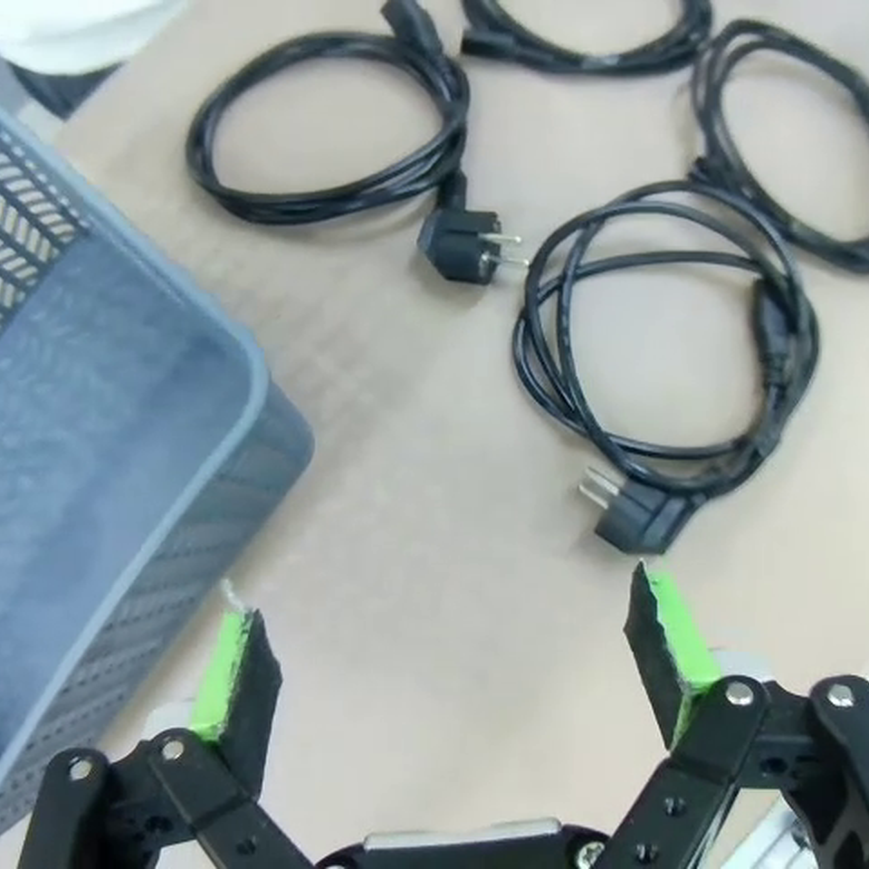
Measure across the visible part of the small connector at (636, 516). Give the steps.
Real size ≈ 3.2 cm
Edges: (628, 553), (644, 485)
Apparent size = √((644 - 628)² + (553 - 485)²) = 70 px
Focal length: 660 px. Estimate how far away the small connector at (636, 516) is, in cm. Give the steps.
Depth = focal length · real size / apparent size = 660 · 3.2 / 70 = 30.2 cm
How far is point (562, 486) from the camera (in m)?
0.316
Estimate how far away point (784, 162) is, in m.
0.343
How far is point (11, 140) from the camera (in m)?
0.227
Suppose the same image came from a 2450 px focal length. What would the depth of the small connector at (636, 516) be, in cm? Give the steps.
Depth = focal length · real size / apparent size = 2450 · 3.2 / 70 = 112.0 cm
